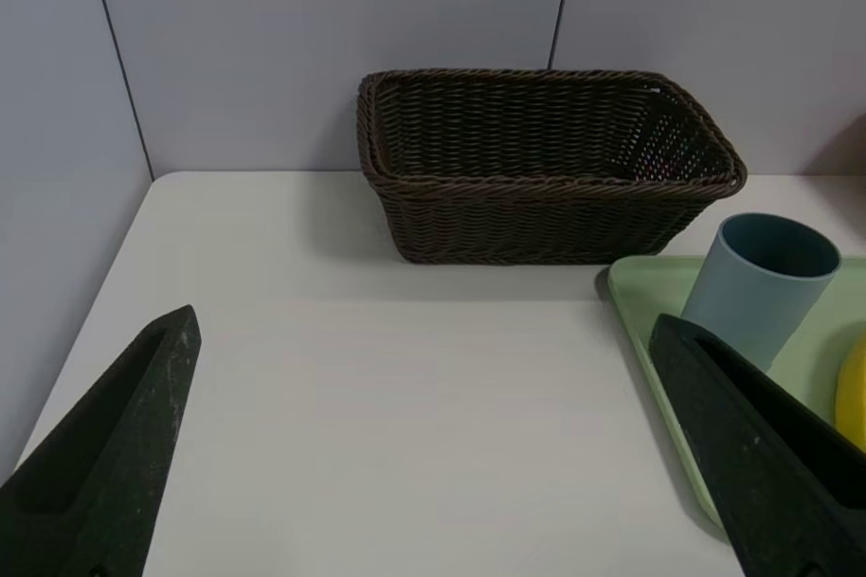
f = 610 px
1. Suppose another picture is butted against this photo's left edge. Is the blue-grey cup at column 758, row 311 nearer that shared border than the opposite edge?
no
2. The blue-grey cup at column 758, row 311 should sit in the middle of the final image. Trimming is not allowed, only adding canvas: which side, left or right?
right
